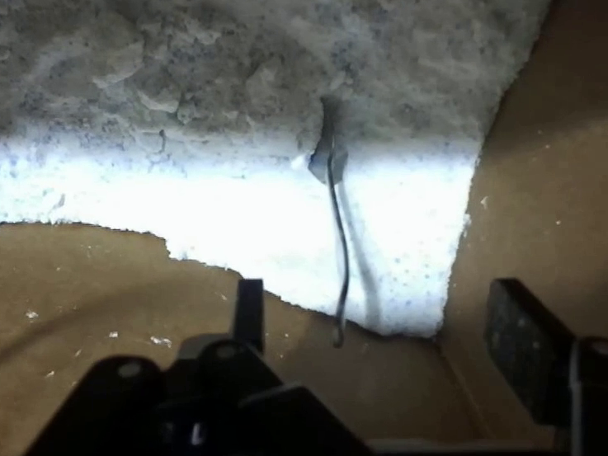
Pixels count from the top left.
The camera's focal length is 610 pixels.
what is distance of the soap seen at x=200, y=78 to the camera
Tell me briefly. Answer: I'd say 27 centimeters.
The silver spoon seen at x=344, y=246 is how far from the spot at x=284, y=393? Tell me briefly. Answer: About 18 centimeters, straight-line.
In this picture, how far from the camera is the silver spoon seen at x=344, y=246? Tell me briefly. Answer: About 28 centimeters from the camera.
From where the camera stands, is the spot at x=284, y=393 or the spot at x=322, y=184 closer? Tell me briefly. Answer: Should be the spot at x=284, y=393.
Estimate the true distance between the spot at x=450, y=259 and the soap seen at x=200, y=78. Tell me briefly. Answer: Best guess: 14 centimeters.
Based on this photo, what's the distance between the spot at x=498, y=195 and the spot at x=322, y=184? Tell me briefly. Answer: The distance is about 8 centimeters.
